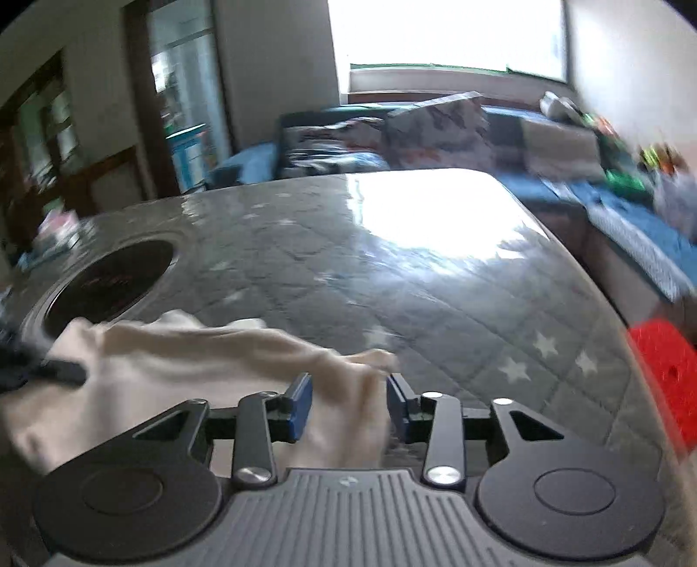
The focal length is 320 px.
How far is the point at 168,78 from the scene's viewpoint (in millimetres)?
2852

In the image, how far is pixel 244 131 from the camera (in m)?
1.941

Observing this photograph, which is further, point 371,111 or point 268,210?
point 371,111

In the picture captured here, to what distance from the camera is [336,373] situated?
15.9cm

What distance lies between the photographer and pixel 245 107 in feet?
6.041

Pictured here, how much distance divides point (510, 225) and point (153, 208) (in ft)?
2.189

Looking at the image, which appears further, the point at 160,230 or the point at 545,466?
the point at 160,230

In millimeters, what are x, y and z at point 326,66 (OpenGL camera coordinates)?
(-146, 1526, -1648)

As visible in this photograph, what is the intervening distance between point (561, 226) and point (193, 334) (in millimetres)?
1659

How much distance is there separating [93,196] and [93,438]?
3.107 m

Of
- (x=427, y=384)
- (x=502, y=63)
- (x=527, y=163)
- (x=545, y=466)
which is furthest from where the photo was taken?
(x=502, y=63)

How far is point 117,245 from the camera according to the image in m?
0.456

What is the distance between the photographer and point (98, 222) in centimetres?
60.5

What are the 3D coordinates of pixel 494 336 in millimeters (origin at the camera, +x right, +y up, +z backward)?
(103, -22, -215)

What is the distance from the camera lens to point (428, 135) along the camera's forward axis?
1.645 metres

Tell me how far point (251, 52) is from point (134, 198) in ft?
5.251

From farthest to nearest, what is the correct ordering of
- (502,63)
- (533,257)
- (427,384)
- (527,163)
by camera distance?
(502,63) → (527,163) → (533,257) → (427,384)

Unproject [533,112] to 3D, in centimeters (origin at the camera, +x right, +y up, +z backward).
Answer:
(127.9, 134.3, -168.2)

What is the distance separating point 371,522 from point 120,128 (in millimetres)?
3116

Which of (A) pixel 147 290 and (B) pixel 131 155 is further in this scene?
(B) pixel 131 155

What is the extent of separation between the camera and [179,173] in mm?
2793

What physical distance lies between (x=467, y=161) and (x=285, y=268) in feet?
5.630

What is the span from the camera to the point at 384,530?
1.78 inches
